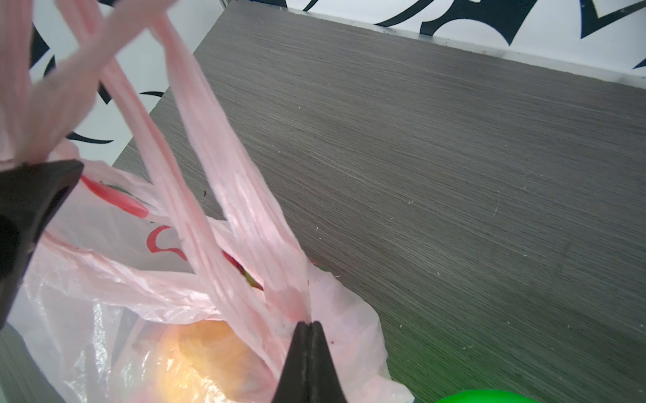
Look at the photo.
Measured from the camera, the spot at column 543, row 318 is 20.1 cm away.
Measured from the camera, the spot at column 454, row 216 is 24.5 cm away.
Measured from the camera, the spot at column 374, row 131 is 30.1 cm away.
